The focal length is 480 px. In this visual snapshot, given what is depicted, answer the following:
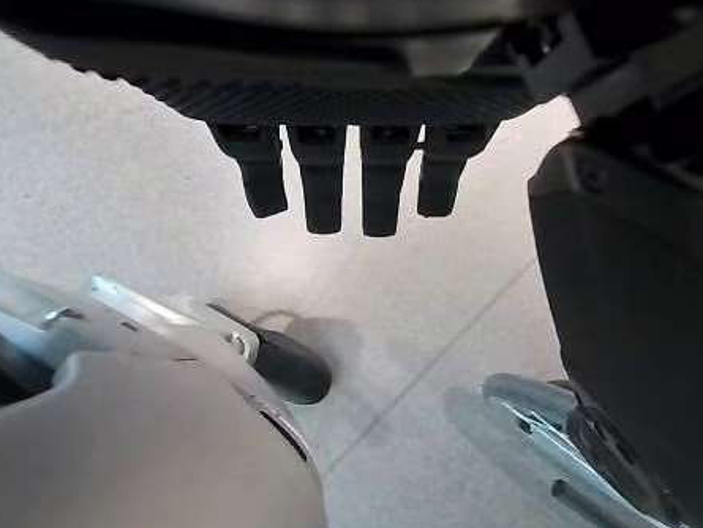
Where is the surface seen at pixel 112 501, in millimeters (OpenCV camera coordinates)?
(-35, 35, 70)

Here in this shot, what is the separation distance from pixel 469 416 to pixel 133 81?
1.900 feet

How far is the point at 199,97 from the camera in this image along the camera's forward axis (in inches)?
2.86

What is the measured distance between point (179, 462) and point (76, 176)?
0.61 metres

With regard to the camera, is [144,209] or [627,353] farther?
[144,209]

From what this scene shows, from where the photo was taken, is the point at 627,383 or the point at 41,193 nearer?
the point at 627,383

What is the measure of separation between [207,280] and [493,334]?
359 millimetres

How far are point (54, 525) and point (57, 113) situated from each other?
0.66 meters

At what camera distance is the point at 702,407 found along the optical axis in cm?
6.1

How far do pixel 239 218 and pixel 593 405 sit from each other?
55.1cm

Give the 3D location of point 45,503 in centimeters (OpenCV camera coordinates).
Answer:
(-4.1, 3.2, 6.5)

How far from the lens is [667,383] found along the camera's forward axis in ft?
0.21

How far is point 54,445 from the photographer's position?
6.9 centimetres

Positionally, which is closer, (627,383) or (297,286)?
(627,383)

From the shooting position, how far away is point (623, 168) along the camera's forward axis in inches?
2.16

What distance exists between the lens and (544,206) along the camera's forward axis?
7.1 centimetres

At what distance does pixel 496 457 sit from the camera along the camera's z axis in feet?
1.87

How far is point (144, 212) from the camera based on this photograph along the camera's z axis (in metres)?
0.59

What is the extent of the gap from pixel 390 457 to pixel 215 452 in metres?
0.52

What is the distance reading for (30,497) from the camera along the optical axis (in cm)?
6.3

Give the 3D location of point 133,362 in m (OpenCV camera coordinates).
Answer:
(-0.041, 0.019, 0.091)
